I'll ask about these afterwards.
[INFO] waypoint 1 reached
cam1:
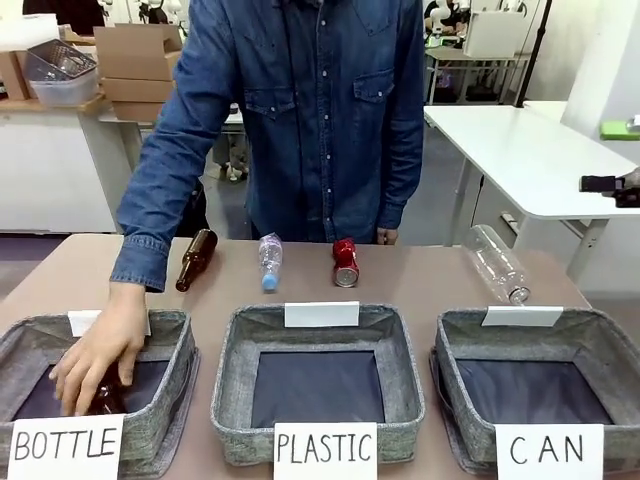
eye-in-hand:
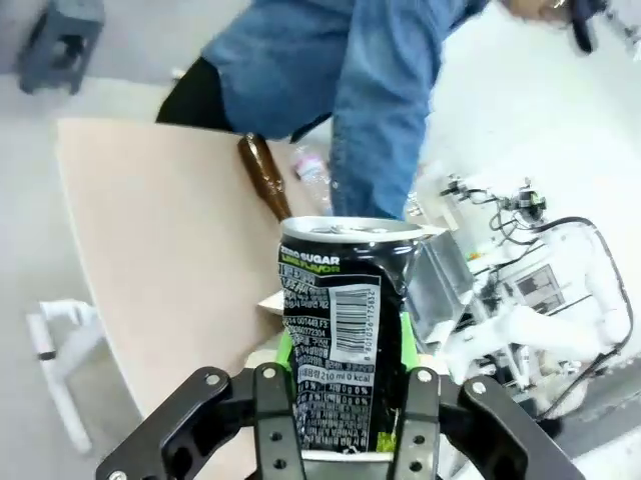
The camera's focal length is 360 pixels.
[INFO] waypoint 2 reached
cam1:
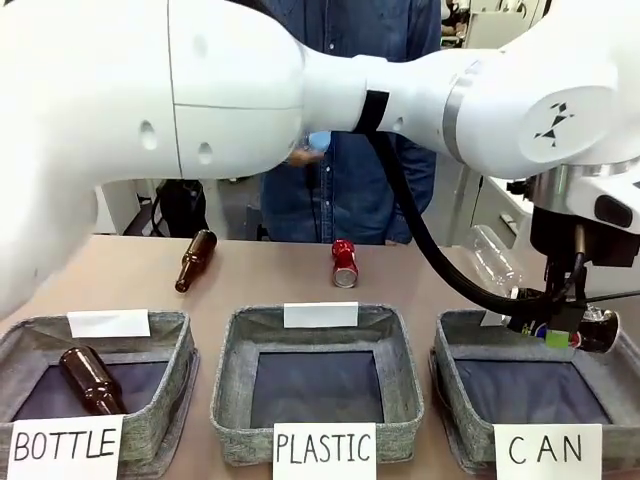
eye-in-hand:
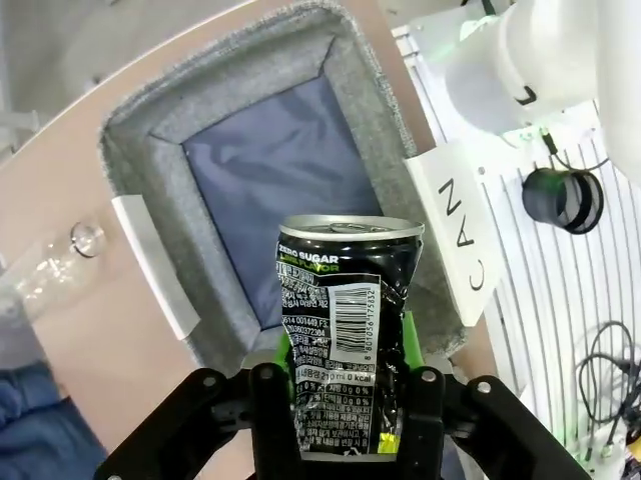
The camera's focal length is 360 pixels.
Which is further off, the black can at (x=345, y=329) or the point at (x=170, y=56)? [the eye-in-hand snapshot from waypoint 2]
The point at (x=170, y=56)
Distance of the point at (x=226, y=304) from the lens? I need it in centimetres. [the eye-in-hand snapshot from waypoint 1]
49.8 cm
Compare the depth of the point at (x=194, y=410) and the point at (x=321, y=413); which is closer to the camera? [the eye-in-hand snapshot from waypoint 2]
The point at (x=194, y=410)
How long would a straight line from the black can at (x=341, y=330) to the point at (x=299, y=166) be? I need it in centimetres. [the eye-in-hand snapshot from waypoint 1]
78.9 cm
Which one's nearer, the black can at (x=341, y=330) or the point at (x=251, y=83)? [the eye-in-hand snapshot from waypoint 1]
The black can at (x=341, y=330)
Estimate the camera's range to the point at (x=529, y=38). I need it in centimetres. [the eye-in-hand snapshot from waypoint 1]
255.1 cm
